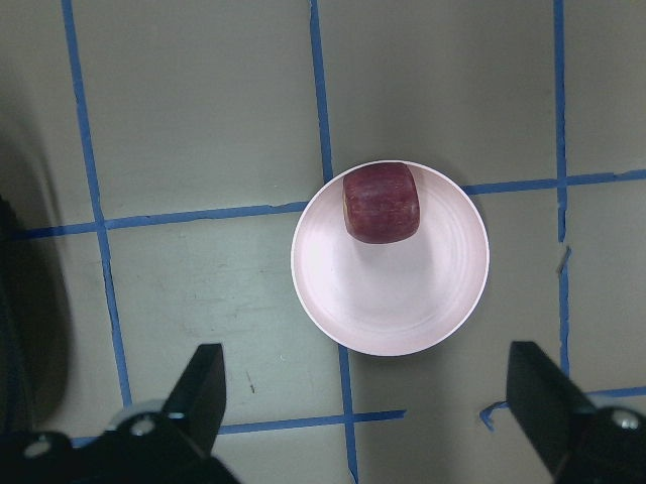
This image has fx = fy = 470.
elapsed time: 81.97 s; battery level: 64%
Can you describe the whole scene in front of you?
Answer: I'm looking down at a greyish surface marked with a grid of blue lines. A round pale pink dish sits near the middle with a dark red, rounded object resting in it near the top edge. Two black gripper fingers reach in from the lower corners, and there is a dark shape at the left edge.
between point (x=478, y=373) and the point near (x=380, y=204) which is further from camera
Answer: point (x=478, y=373)
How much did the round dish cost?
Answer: I can't tell what the dish cost from a photo.
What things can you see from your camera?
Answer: I can see a round pale pink dish, a dark red object, blue lines on a greyish surface, and black gripper fingers.
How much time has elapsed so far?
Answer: 81.97 s have elapsed.
Can you tell how far the plate near (x=395, y=303) is from the camera, in mm? Roughly is fine. Digits only.
Answer: 500
